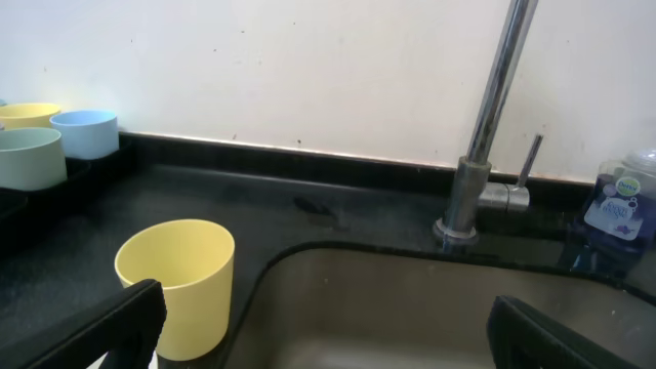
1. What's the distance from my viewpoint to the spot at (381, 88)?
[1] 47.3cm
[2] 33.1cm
1
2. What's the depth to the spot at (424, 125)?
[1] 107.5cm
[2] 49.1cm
2
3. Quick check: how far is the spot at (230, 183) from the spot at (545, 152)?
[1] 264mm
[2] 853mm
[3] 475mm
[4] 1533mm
3
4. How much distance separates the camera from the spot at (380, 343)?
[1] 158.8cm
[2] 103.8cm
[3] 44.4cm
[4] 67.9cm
3
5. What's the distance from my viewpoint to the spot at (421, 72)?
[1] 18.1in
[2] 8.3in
1
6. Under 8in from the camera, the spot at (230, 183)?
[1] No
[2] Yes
1
